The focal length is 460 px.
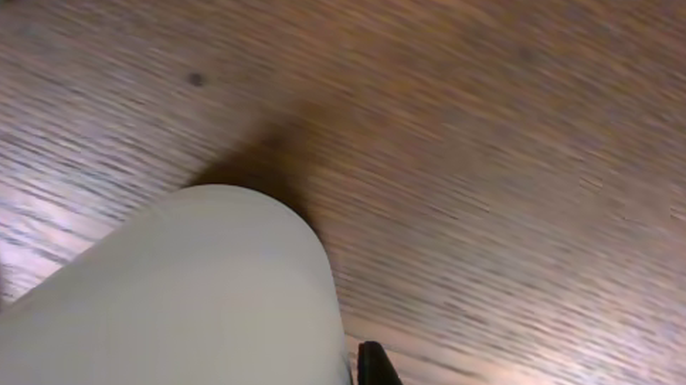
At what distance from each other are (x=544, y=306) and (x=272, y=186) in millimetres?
83

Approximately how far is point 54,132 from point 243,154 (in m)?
0.051

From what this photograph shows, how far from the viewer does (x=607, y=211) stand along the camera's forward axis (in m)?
0.115

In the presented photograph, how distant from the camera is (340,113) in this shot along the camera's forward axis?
4.46 inches

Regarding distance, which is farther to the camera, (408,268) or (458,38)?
(408,268)

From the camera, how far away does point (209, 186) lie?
123 millimetres

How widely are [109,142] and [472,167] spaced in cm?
9.5

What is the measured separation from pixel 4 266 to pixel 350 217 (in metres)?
0.109

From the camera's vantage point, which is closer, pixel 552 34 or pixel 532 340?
pixel 552 34

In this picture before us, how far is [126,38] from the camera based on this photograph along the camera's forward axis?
0.112 metres

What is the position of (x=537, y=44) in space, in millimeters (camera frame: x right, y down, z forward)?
(44, -33, 102)

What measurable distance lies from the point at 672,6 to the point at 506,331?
0.298 feet

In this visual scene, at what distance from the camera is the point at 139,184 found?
127 millimetres

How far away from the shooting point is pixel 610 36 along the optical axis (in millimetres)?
100

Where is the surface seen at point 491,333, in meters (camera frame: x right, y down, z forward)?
(0.043, 0.041, 0.133)

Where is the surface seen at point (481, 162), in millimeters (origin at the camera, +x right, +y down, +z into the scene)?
(34, -8, 114)

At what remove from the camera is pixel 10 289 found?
14.6cm

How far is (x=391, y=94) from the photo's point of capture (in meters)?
0.110

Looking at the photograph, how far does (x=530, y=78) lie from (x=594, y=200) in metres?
0.036

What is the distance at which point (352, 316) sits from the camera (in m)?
0.135
